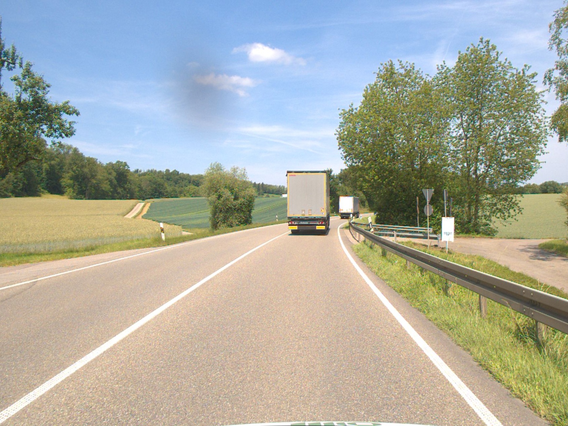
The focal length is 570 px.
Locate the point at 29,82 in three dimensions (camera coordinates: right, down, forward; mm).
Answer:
(-11410, -5581, 26131)

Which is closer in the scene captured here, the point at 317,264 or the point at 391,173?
the point at 317,264

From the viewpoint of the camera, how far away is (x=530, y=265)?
26.9 metres

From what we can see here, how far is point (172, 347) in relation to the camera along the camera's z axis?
662 cm

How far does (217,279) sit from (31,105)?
17421mm

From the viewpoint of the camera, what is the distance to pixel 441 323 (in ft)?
25.9

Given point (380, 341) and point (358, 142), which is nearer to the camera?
point (380, 341)

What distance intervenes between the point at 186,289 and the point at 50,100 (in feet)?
63.8

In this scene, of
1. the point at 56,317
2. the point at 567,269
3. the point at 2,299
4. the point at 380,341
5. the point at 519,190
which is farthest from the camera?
the point at 519,190

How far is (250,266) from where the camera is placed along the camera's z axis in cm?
1619

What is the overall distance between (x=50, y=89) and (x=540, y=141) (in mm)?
39301

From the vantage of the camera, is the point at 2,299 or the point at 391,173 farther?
the point at 391,173

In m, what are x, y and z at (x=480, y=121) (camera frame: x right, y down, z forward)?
(15.80, -7.02, 45.42)

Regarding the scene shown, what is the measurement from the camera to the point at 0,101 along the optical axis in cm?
2766

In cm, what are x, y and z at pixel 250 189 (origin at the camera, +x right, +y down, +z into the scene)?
(-444, -293, 7617)

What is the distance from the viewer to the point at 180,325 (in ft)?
25.7

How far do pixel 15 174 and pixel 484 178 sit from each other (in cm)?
3369

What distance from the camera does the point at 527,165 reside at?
146 feet

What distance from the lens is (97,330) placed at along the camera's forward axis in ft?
24.7

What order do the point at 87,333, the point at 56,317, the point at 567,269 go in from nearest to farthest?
the point at 87,333 < the point at 56,317 < the point at 567,269

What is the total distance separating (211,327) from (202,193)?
72.2 metres

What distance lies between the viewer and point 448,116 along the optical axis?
147 ft

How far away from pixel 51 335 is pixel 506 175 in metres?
42.3
